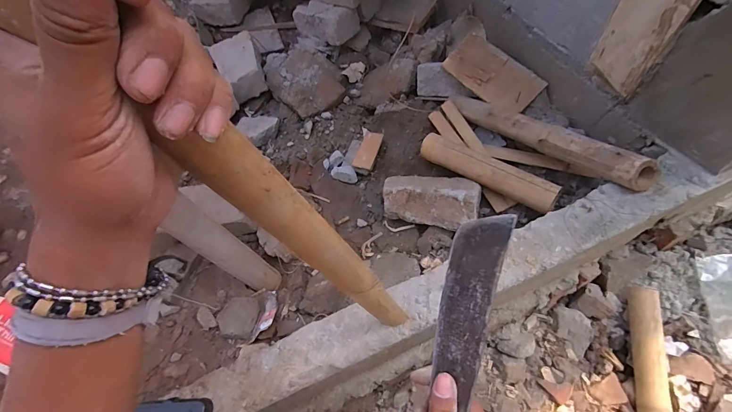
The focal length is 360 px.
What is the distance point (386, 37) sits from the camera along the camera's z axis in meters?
1.062

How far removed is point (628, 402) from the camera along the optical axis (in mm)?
680

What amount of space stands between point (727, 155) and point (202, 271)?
919 millimetres

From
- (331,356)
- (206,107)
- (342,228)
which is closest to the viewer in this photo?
(206,107)

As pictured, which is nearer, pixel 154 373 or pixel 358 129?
pixel 154 373

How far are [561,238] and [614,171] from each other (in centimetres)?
13.2

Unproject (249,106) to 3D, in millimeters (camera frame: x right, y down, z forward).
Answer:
(-320, -272, 989)

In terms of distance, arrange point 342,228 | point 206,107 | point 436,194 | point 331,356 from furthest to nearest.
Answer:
point 342,228
point 436,194
point 331,356
point 206,107

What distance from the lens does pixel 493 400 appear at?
2.268ft

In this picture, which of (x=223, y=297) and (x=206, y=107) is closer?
(x=206, y=107)

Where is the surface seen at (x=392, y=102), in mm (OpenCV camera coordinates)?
(67, -261, 909)

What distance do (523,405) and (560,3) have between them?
2.500ft

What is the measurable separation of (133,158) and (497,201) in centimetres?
67.5

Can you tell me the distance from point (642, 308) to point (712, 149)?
0.343 meters

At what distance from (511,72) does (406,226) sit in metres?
0.409

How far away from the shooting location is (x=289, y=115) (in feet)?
3.125

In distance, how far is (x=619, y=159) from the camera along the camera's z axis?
1.794 ft

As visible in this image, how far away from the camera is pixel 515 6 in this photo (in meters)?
0.786

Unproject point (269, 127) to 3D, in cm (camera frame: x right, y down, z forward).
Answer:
(-23.9, -19.3, 89.2)

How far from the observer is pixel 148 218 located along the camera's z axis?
0.179 meters

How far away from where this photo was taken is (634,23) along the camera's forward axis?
53.8 cm

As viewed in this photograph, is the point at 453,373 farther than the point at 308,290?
No

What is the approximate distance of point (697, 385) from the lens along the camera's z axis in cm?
68.2
